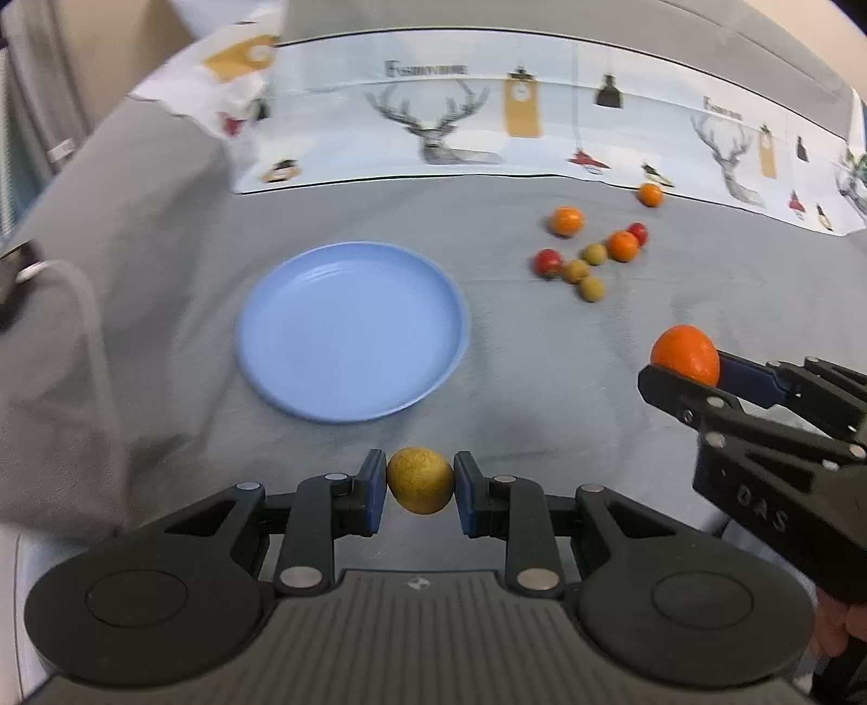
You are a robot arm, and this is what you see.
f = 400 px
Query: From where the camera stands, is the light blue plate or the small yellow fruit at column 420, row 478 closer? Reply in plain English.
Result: The small yellow fruit is closer to the camera.
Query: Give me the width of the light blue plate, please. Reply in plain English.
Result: Maybe 19.9 cm.
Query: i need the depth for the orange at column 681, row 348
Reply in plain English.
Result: Roughly 16.6 cm from the viewpoint.
